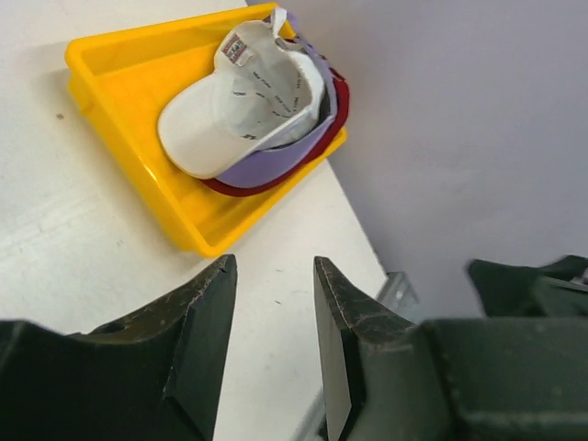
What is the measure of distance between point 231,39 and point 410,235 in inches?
19.07

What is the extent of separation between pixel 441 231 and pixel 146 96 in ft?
1.82

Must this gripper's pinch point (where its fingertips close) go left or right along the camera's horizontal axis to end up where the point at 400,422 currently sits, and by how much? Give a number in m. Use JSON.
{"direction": "right", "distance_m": 0.019}

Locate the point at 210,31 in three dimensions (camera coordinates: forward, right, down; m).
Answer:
(0.492, -0.105, -0.264)

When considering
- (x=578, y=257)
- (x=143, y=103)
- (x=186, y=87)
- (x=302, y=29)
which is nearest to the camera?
(x=578, y=257)

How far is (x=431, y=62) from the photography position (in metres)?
0.56

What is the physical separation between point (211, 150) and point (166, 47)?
0.14 meters

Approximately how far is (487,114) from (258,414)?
545 mm

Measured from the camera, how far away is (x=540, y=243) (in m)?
0.60

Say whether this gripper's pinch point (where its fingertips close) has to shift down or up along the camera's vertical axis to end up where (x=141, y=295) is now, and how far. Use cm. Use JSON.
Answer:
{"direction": "down", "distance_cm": 6.0}

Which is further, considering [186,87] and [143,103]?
[186,87]

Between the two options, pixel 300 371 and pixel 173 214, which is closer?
pixel 173 214

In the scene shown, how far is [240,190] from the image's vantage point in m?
0.44

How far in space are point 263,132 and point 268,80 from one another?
8.0 cm

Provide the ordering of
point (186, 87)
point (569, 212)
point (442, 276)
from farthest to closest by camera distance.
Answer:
point (442, 276), point (569, 212), point (186, 87)

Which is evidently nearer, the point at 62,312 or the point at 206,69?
the point at 62,312

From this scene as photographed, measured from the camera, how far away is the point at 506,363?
3.2 centimetres

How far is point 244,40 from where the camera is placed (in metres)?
0.53

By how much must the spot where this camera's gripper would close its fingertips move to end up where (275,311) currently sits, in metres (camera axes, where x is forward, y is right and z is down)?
(0.363, -0.012, 0.108)

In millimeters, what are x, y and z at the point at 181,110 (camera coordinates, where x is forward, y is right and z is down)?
(453, -133, -143)

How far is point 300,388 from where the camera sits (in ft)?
1.70

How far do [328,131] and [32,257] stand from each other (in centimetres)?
36.4

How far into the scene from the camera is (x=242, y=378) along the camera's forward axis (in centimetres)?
45.1

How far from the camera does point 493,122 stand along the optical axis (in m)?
0.55

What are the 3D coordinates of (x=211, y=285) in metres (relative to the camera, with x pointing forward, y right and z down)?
(0.107, -0.022, 0.018)

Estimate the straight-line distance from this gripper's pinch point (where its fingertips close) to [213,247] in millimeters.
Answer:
252

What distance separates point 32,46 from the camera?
0.36m
